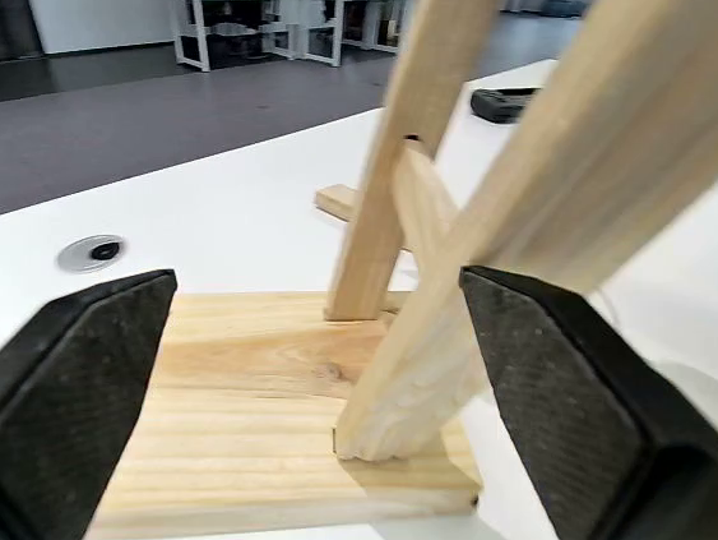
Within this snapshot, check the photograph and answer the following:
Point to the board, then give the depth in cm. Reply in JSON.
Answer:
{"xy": [246, 410], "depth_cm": 21.7}

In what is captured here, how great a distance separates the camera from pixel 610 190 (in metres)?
0.092

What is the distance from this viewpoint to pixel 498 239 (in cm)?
9.9

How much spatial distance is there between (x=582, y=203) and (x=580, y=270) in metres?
0.021

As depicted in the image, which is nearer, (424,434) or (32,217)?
(424,434)

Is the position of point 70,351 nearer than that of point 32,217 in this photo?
Yes

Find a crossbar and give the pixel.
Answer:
(422,211)

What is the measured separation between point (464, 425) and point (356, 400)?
9.1cm

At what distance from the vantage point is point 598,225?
0.099 m

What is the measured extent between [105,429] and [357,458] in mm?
154

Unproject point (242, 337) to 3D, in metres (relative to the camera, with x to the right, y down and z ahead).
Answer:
(-0.081, 0.047, 0.264)

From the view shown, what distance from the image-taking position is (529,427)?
0.071 meters

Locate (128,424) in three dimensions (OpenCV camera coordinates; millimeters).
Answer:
(-46, 31, 75)

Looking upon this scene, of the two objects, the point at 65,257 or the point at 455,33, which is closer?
the point at 455,33

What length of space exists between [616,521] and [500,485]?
0.185m

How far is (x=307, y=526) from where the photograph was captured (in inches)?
7.32

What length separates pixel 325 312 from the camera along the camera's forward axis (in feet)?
0.943

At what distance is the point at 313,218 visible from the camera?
44.4 cm

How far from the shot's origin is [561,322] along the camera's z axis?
0.211 ft
